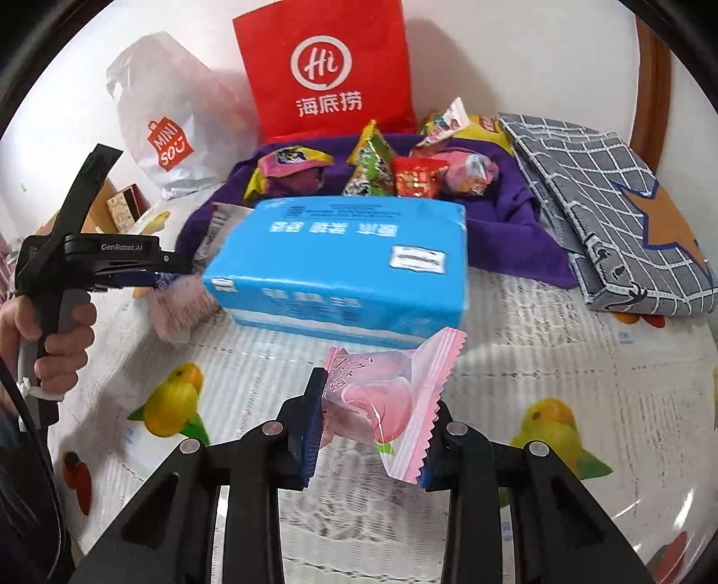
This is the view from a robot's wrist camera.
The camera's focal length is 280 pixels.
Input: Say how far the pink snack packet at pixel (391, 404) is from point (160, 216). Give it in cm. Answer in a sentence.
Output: Between the pink snack packet at pixel (391, 404) and point (160, 216), the distance is 48.4 centimetres.
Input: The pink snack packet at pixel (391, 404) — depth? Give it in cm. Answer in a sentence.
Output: The z-distance from the camera to the pink snack packet at pixel (391, 404) is 9.0 centimetres.
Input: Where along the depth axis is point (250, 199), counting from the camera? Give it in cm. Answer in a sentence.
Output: Relative to the camera, point (250, 199) sits at a depth of 27.6 centimetres.
